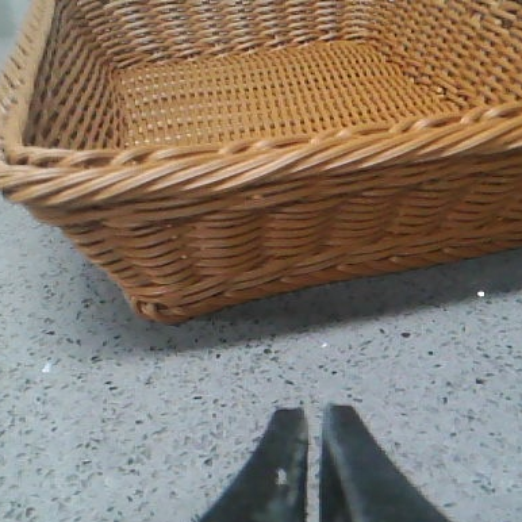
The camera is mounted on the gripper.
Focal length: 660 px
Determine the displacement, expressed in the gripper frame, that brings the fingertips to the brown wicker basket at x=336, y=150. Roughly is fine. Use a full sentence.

Move 8 mm to the right, 47 mm up and 78 mm forward.

